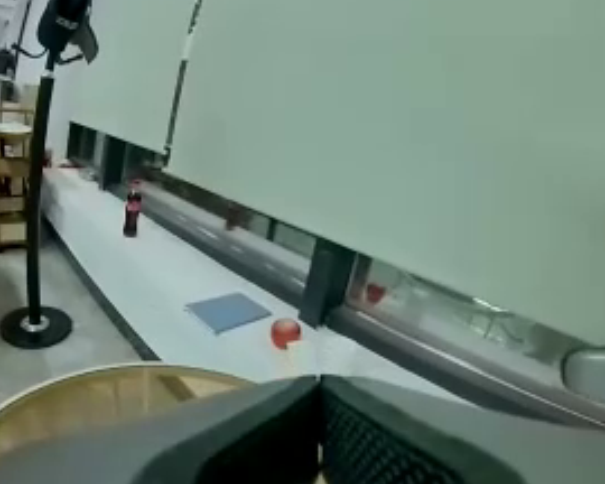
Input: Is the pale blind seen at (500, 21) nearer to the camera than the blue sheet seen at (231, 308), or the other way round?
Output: The pale blind.
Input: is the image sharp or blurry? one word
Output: Blurry
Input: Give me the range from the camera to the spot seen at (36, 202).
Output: 1058 mm.
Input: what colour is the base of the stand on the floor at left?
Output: black
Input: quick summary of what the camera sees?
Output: A white ledge under a window with lowered blinds, holding a dark bottle, a flat blue item and a round red object, with a black stand off to the left and the gripper at the bottom.
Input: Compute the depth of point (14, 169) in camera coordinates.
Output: 1822 mm.
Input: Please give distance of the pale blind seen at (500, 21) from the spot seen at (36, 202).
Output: 1513 mm.
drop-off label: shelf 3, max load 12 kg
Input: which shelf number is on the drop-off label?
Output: The label says shelf 3.
